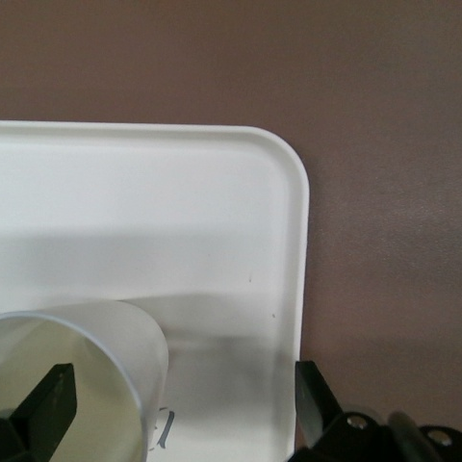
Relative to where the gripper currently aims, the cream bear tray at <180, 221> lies zero centimetres left and six centimetres up.
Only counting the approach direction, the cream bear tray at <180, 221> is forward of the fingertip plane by four centimetres.
